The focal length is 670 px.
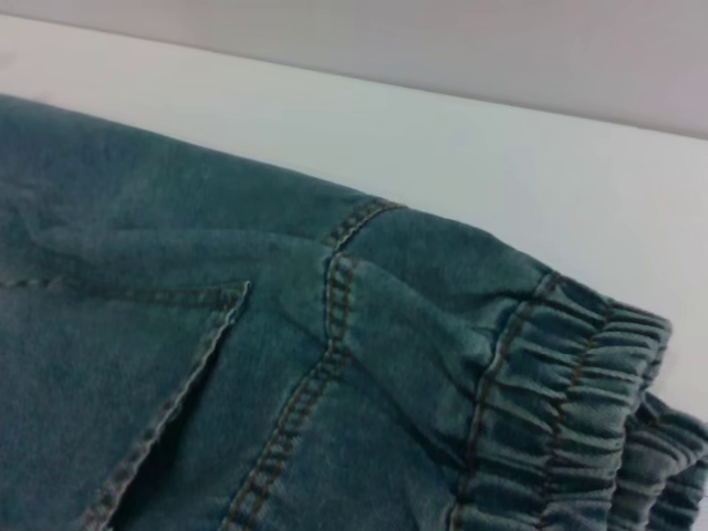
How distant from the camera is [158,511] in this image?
230 mm

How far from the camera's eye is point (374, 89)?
0.37 metres

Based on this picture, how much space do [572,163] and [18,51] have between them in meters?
0.35

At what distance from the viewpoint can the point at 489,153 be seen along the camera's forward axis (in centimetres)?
32.9

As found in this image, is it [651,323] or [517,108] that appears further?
[517,108]

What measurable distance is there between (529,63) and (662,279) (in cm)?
12.0

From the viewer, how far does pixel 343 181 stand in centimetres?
32.9

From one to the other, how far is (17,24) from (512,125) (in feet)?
1.11

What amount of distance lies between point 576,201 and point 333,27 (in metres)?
0.15

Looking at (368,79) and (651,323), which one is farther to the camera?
(368,79)

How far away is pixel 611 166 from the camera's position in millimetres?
314

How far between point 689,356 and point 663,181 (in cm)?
9.1

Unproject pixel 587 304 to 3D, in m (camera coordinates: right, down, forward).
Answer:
(0.079, 0.013, 0.235)

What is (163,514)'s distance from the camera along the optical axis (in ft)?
0.75

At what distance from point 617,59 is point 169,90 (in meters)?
0.24

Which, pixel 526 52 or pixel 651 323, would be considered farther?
pixel 526 52

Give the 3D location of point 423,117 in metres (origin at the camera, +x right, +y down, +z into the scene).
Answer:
(0.032, -0.078, 0.350)

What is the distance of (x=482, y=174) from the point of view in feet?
1.05

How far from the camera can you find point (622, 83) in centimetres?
31.0

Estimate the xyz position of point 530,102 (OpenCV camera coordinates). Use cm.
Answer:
(8.5, -8.3, 33.9)

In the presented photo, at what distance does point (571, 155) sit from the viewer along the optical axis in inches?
12.66
